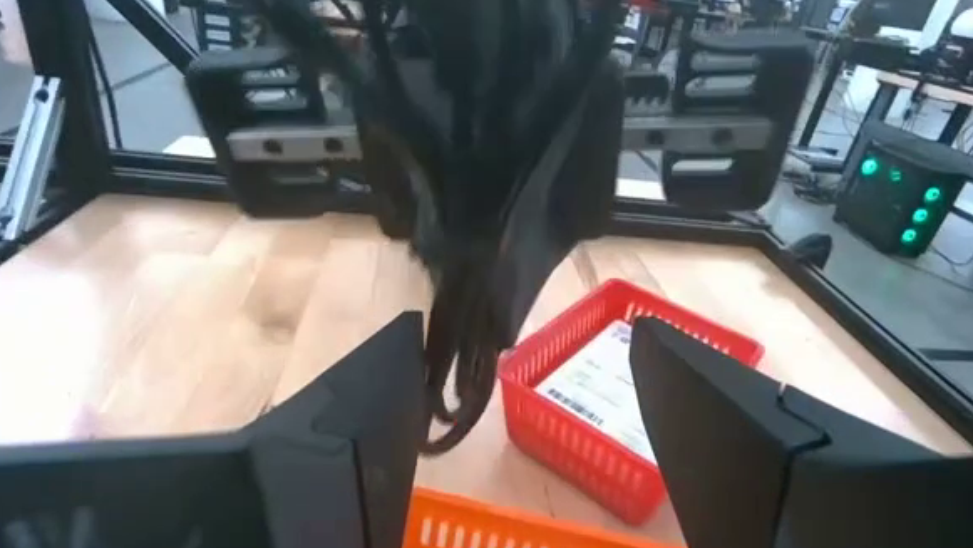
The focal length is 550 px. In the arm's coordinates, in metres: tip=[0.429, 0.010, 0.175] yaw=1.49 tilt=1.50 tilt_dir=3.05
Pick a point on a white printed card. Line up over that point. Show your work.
White printed card: at (607, 396)
Where the gripper would land: below the picture
Error right in the picture ~ 0.074 m
Error up in the picture ~ 0.175 m
Picture right, in the arm's axes = (cos(yaw), sin(yaw)) = (cos(1.49), sin(1.49)) = (0.081, 0.997)
Picture up, in the arm's axes = (-sin(yaw), cos(yaw)) = (-0.997, 0.081)
Move = error right * picture right + error up * picture up = 0.074 * (0.081, 0.997) + 0.175 * (-0.997, 0.081) = (-0.168, 0.088) m
Target = tip + move = (0.429, 0.010) + (-0.168, 0.088) = (0.261, 0.098) m
Length of the move = sqrt((-0.168)**2 + 0.088**2) = 0.190 m
Already lined up (within 0.02 m)? 0.190 >= 0.02, so no
